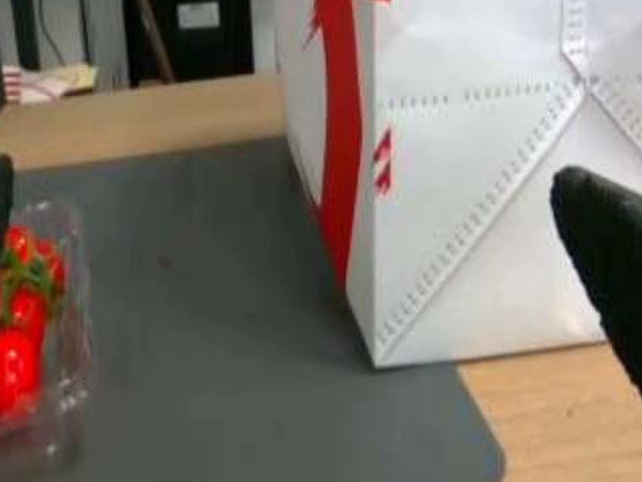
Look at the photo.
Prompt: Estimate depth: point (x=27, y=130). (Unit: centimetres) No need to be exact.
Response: Roughly 65cm

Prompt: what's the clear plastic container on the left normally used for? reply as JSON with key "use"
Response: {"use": "holding and protecting fresh produce"}

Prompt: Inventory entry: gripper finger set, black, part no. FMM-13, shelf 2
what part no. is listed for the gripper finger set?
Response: FMM-13

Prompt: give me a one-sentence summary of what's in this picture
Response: A large white and red bag-like container stands partly on a dark grey mat on a wooden table, with a clear pack of red tomatoes at the left and black gripper fingers at the edges.

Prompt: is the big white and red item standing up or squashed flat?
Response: standing up

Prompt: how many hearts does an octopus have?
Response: An octopus has three hearts.

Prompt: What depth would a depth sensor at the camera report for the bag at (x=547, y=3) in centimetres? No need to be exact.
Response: Roughly 29cm

